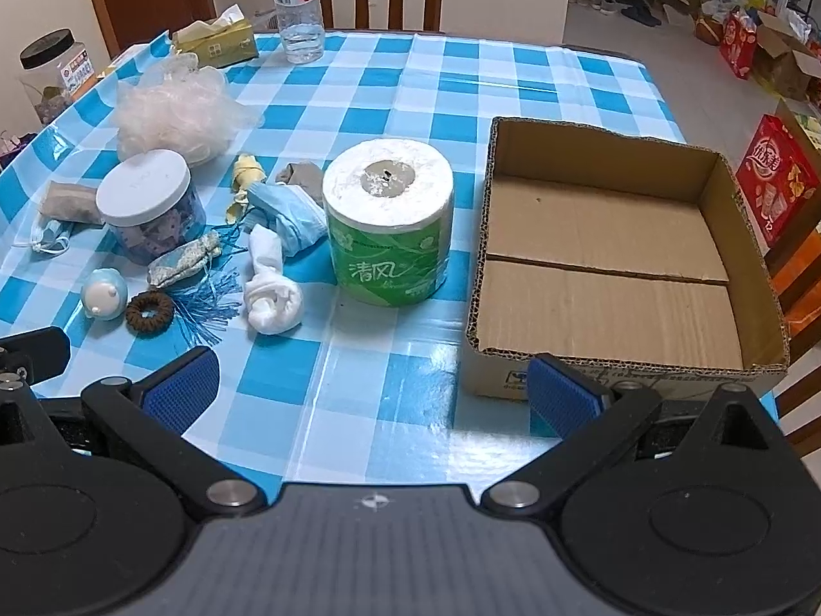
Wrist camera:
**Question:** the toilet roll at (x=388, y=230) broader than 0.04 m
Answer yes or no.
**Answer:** yes

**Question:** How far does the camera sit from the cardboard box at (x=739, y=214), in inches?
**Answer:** 13.6 in

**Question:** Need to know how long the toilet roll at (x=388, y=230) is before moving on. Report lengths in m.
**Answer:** 0.135 m

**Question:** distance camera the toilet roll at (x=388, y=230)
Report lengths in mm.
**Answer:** 320 mm

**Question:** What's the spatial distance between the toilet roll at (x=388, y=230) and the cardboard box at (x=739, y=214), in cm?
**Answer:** 32.3 cm

